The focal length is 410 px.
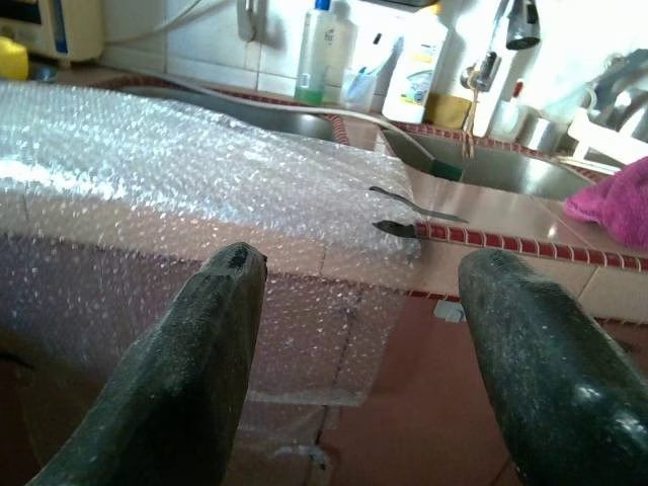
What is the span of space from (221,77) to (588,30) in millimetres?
758

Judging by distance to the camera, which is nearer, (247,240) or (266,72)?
(247,240)

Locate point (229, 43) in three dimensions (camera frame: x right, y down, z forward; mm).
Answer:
(-193, -398, 833)

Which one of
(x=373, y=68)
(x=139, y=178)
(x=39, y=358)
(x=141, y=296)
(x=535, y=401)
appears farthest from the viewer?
(x=373, y=68)

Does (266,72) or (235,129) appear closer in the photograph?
(235,129)

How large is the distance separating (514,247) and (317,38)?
576mm

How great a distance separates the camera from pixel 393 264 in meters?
0.39

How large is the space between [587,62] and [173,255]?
2.975 feet

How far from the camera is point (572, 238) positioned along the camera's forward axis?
0.45m

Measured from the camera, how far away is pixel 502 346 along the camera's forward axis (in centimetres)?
7.3

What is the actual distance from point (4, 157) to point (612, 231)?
634 millimetres

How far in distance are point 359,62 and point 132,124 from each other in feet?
1.71

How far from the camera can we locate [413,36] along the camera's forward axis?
0.77 meters

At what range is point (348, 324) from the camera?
0.43m

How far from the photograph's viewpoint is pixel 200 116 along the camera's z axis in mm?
460

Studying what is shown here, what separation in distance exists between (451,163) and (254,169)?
58.6 cm

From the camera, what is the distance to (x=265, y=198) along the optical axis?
37.6cm

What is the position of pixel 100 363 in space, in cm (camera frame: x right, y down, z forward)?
(-28.5, 16.5, 51.6)

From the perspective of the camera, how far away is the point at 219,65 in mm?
851

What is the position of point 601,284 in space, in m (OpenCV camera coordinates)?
(0.301, 0.052, 0.432)

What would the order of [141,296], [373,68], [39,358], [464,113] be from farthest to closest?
[464,113] > [373,68] > [39,358] > [141,296]

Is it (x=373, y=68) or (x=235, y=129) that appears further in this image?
(x=373, y=68)

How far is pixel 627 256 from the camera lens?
0.44 metres
